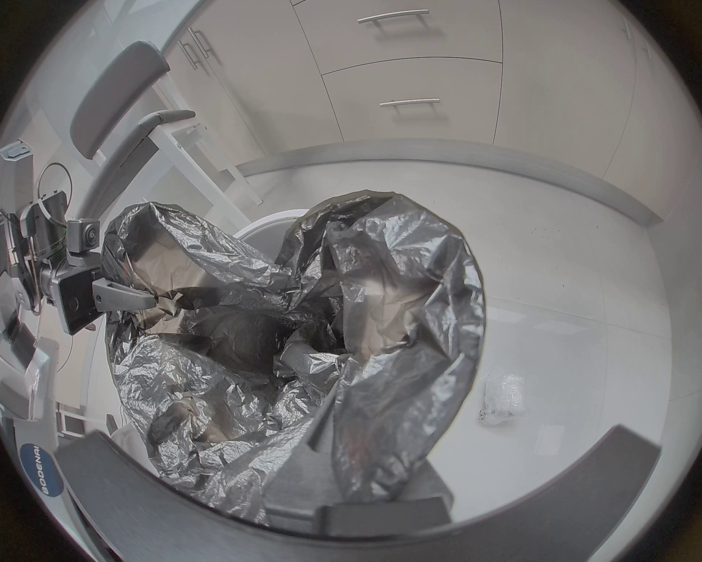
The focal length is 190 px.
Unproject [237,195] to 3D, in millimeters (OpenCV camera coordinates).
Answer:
(-584, -439, 825)

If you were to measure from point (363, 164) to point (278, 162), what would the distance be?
0.429m

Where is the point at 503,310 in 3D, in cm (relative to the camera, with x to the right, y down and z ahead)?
(29.6, 5.7, 30.7)

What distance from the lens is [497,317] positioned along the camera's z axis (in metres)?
0.306

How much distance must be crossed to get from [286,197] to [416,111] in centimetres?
52.8

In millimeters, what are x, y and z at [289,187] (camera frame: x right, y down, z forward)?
(-254, -383, 701)

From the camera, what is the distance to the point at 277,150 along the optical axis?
64.2 cm

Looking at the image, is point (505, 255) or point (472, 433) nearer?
point (472, 433)

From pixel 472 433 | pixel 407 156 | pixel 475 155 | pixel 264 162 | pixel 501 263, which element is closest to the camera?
pixel 472 433

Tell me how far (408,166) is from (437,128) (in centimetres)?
17.4

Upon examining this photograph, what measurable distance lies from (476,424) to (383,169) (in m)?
0.733

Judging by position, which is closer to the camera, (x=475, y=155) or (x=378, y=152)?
(x=475, y=155)

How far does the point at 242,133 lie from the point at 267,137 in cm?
12.9

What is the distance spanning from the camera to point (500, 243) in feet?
1.205

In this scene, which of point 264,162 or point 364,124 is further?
point 264,162

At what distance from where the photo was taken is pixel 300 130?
0.538 meters

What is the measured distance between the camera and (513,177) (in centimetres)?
44.1

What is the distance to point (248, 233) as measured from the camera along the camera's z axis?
20.9 cm

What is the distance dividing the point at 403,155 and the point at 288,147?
0.433m

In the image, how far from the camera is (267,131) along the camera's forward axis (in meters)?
0.563

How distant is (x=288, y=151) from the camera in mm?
684

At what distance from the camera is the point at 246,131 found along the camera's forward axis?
0.575m

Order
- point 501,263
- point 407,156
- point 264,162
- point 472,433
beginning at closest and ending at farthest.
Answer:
point 472,433 → point 501,263 → point 407,156 → point 264,162
